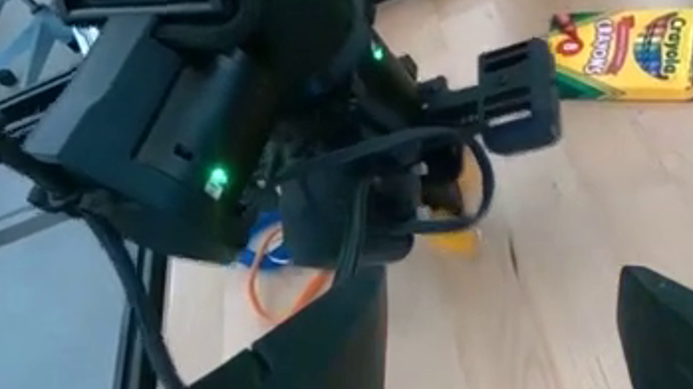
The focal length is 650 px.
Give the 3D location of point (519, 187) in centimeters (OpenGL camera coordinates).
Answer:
(10.5, 0.4, -38.0)

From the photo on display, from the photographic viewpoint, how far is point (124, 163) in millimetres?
197

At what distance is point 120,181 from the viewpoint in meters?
0.196

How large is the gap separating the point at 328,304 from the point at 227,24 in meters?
0.139

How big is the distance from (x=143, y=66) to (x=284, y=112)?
6.0 centimetres

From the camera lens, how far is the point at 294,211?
271 millimetres

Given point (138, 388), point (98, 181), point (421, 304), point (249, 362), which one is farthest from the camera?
point (138, 388)

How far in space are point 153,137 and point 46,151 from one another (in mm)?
28

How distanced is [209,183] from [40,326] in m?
1.801

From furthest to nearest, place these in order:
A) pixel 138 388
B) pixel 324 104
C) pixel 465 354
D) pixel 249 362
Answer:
pixel 138 388, pixel 465 354, pixel 324 104, pixel 249 362

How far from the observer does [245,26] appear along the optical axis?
206mm

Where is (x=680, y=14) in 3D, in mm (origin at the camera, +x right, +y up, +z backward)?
(216, 117, -388)

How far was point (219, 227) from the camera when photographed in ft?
0.696

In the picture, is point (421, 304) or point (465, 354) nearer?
point (465, 354)

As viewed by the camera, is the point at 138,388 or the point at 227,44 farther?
the point at 138,388

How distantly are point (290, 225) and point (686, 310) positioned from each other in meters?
0.204

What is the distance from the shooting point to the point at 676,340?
0.081m

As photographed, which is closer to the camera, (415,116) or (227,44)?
(227,44)

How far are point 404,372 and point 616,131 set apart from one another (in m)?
0.189

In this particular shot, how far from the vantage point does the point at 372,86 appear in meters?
0.272

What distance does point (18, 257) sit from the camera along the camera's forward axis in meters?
2.039

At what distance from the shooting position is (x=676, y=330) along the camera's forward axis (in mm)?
81

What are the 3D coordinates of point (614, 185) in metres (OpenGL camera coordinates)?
(0.154, 0.005, -0.352)
